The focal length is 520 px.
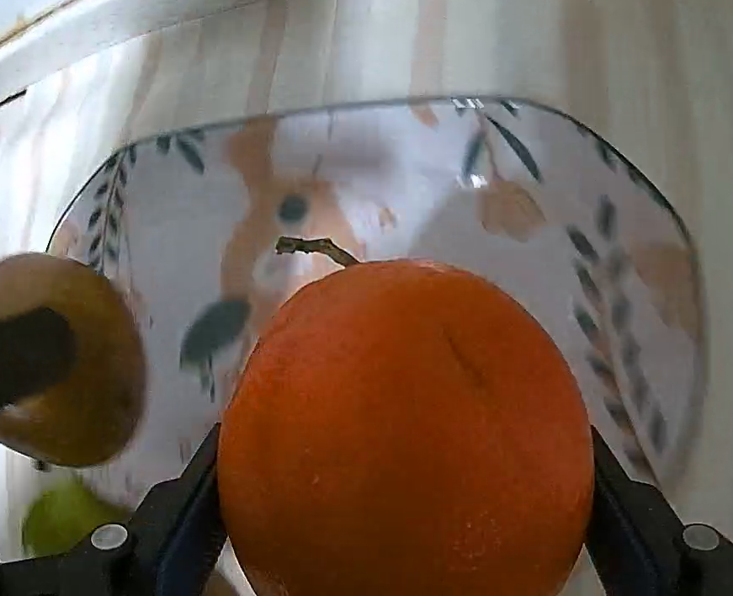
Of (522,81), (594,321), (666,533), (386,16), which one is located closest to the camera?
(666,533)

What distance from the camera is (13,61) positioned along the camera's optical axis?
0.268m

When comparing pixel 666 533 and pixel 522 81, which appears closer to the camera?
pixel 666 533

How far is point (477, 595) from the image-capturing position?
0.070 m

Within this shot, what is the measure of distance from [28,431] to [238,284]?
108 mm

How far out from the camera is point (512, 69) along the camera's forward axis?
0.605ft

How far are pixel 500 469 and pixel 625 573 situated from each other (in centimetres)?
3.0

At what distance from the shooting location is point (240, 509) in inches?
3.28

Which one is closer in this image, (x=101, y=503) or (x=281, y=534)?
(x=281, y=534)

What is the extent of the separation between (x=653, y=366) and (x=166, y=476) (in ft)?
0.621

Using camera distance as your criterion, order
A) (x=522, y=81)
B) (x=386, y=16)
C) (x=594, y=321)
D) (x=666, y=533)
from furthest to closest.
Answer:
(x=386, y=16) > (x=522, y=81) > (x=594, y=321) > (x=666, y=533)

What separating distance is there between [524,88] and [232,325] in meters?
0.147

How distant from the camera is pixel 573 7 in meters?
0.178

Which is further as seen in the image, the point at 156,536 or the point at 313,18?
the point at 313,18

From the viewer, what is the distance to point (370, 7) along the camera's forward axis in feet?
0.688

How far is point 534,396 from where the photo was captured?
0.258ft

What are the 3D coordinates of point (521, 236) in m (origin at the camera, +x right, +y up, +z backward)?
(0.051, 0.021, -0.167)

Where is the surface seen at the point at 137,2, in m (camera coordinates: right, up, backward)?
(-0.125, 0.157, -0.227)

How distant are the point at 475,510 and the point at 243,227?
162mm

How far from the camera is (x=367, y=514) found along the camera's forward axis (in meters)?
0.072

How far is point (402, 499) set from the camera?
0.233 ft

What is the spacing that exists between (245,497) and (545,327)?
11.4cm

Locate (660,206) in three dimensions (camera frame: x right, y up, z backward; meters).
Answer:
(0.086, 0.027, -0.134)
